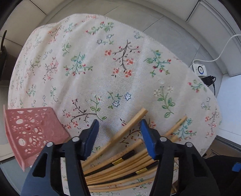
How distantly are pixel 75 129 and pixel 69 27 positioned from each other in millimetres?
221

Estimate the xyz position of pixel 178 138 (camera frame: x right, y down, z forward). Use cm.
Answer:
(9.1, 6.3, 11.5)

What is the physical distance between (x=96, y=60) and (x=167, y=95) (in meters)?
0.116

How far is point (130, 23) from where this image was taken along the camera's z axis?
0.393 meters

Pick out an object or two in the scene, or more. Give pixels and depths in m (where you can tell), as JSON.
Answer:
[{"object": "floral cloth", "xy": [93, 63], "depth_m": 0.131}, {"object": "pink holder", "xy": [30, 132]}]

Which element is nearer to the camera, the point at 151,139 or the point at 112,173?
the point at 151,139

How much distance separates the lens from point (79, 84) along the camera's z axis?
133 millimetres

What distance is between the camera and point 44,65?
0.478 feet

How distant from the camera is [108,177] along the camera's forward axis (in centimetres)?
12.4

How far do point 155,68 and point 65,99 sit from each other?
0.148m

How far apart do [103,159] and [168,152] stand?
111mm

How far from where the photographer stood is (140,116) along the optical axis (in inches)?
4.60

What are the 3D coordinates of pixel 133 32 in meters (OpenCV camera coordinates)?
(0.022, -0.112, 0.126)

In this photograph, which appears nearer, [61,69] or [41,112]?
[41,112]

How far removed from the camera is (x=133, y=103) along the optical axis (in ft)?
0.406

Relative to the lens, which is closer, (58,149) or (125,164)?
(58,149)

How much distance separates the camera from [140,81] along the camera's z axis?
0.402 feet

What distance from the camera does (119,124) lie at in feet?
0.412
